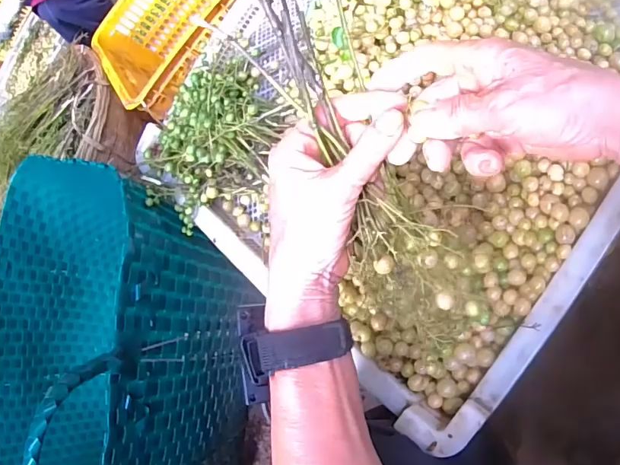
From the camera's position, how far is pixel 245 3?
2.066ft

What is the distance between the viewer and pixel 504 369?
347 millimetres

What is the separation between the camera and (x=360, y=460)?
10.31 inches

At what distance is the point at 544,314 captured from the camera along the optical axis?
1.094 ft

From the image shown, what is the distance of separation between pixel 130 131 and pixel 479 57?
84.7 centimetres

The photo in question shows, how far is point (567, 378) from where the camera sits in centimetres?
59.3

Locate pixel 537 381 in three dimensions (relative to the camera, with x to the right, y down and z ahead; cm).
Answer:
(33.6, 22.7, 62.1)

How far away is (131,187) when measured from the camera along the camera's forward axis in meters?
0.549

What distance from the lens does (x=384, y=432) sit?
0.367m

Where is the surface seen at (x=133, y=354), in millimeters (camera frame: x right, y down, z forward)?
(-217, 133, 517)

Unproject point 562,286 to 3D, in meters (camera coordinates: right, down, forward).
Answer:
(0.198, 0.041, 0.329)

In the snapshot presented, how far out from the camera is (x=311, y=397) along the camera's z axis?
0.268 metres

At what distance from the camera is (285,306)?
27.7cm
